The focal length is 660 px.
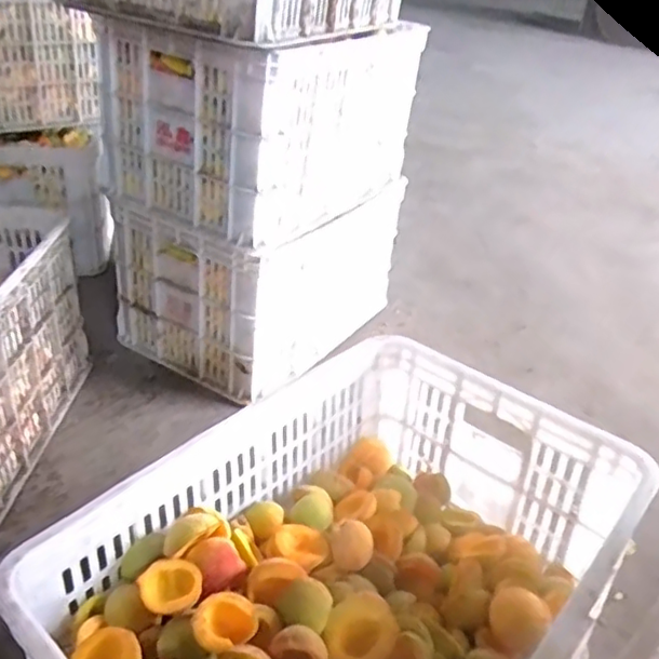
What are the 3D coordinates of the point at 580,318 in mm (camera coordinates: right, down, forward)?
(533, -24, 1407)

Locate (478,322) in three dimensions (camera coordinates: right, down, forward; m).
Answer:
(0.294, -0.014, 1.312)

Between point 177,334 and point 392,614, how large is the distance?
68.5cm

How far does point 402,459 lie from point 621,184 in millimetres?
1677

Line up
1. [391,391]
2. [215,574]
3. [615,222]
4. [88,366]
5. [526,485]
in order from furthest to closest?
[615,222]
[88,366]
[391,391]
[526,485]
[215,574]

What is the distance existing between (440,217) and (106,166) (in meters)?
0.86

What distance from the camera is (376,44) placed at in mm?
1016

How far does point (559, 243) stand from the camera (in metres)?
1.74

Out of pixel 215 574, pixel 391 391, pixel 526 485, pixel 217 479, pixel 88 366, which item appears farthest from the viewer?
pixel 88 366

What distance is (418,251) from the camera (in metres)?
1.51

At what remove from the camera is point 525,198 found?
6.378 feet

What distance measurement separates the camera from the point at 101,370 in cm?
120.4

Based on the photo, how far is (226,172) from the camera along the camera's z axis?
2.954ft

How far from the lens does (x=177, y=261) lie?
1040 mm

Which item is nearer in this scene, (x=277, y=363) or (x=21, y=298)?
(x=21, y=298)

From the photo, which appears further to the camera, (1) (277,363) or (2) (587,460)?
(1) (277,363)

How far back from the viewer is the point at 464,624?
2.067ft

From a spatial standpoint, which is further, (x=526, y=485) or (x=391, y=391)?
(x=391, y=391)

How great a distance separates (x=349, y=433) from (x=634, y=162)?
1.90 m

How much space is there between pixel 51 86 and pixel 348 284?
2.382 ft

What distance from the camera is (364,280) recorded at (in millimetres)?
1273

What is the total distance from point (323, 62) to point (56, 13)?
65.1 cm

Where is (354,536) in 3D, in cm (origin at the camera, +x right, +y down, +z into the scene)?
(2.4, 19.8, 63.3)
